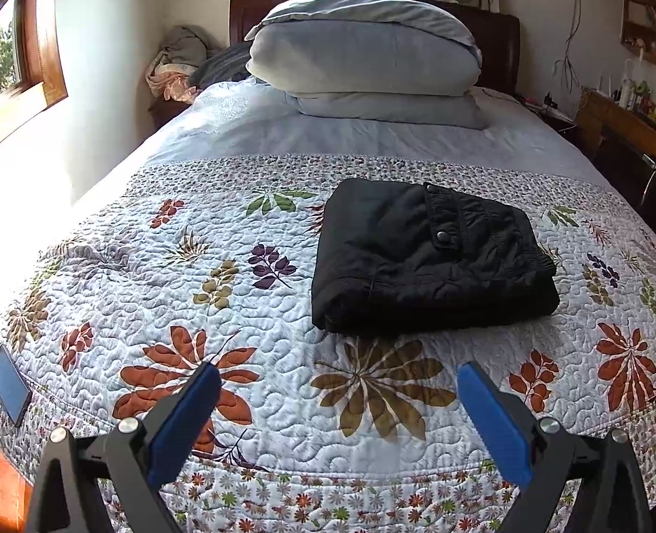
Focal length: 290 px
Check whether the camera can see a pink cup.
No.
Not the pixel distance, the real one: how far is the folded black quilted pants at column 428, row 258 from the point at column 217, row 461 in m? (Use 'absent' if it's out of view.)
0.316 m.
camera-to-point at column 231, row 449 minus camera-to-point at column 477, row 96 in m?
-1.004 m.
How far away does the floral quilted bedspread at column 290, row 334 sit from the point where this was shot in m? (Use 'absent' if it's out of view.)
0.326 m.
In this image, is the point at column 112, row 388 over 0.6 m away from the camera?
No.
